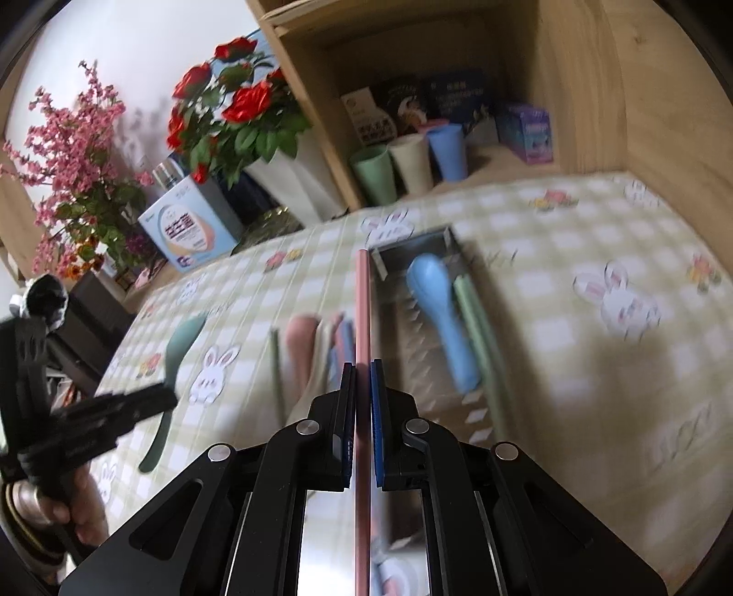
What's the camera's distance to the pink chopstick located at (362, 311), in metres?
I'd say 0.141 metres.

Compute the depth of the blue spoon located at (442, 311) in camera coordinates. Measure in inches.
Looks like 9.7 inches.

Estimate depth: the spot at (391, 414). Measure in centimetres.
About 8.9 centimetres from the camera.

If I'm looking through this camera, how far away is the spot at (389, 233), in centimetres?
39.8 centimetres, roughly.

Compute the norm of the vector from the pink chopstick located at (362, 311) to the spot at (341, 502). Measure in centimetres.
They're about 14.8 centimetres apart.

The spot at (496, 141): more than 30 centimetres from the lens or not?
Yes

